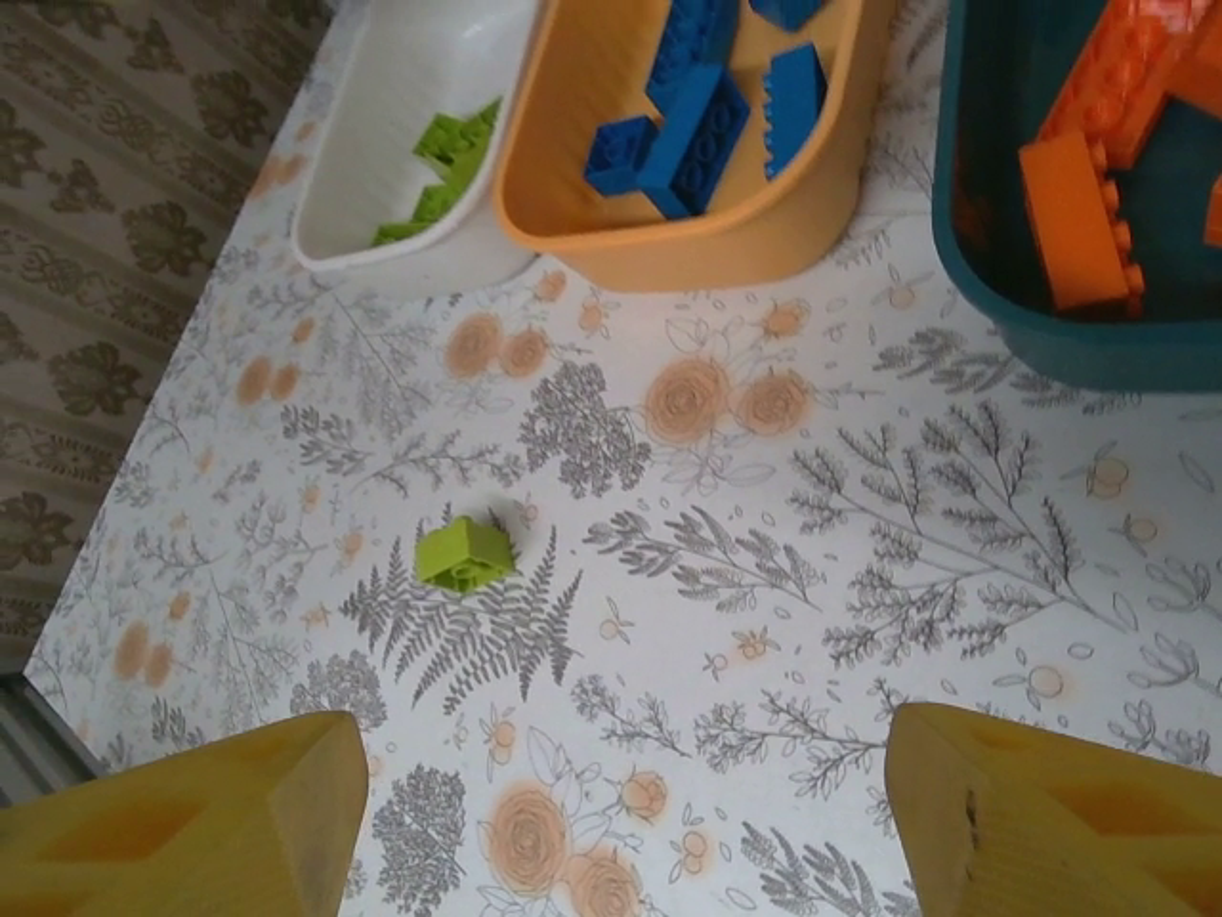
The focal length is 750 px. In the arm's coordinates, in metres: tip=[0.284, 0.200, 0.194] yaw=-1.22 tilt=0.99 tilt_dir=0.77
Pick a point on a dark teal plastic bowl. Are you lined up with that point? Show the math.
Dark teal plastic bowl: pixel (1012, 52)
Going straight down, the gripper lands at: (928, 770)
Error right in the image ≈ 0.083 m
Error up in the image ≈ 0.252 m
Image right, in the arm's axes = (cos(yaw), sin(yaw)) = (cos(-1.22), sin(-1.22)) = (0.344, -0.939)
Image up, in the arm's axes = (-sin(yaw), cos(yaw)) = (0.939, 0.344)
Move = error right * image right + error up * image up = 0.083 * (0.344, -0.939) + 0.252 * (0.939, 0.344) = (0.265, 0.009) m
Target = tip + move = (0.284, 0.200) + (0.265, 0.009) = (0.549, 0.209) m
Length of the move = sqrt(0.265^2 + 0.009^2) = 0.265 m
Lined up (within 0.02 m)? 0.265 >= 0.02, so no
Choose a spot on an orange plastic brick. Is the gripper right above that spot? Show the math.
Orange plastic brick: pixel (1083, 243)
Going straight down, the gripper lands at: (928, 770)
Error right in the image ≈ 0.081 m
Error up in the image ≈ 0.146 m
Image right, in the arm's axes = (cos(yaw), sin(yaw)) = (cos(-1.22), sin(-1.22)) = (0.344, -0.939)
Image up, in the arm's axes = (-sin(yaw), cos(yaw)) = (0.939, 0.344)
Move = error right * image right + error up * image up = 0.081 * (0.344, -0.939) + 0.146 * (0.939, 0.344) = (0.165, -0.026) m
Target = tip + move = (0.284, 0.200) + (0.165, -0.026) = (0.449, 0.174) m
Length of the move = sqrt(0.165^2 + (-0.026)^2) = 0.167 m
Lined up (within 0.02 m)? 0.167 >= 0.02, so no
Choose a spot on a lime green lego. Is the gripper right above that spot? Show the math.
Lime green lego: pixel (464, 554)
Going straight down, the gripper lands at: (928, 770)
Error right in the image ≈ -0.170 m
Error up in the image ≈ 0.093 m
Image right, in the arm's axes = (cos(yaw), sin(yaw)) = (cos(-1.22), sin(-1.22)) = (0.344, -0.939)
Image up, in the arm's axes = (-sin(yaw), cos(yaw)) = (0.939, 0.344)
Move = error right * image right + error up * image up = -0.170 * (0.344, -0.939) + 0.093 * (0.939, 0.344) = (0.029, 0.192) m
Target = tip + move = (0.284, 0.200) + (0.029, 0.192) = (0.313, 0.392) m
Length of the move = sqrt(0.029^2 + 0.192^2) = 0.194 m
Lined up (within 0.02 m)? 0.194 >= 0.02, so no
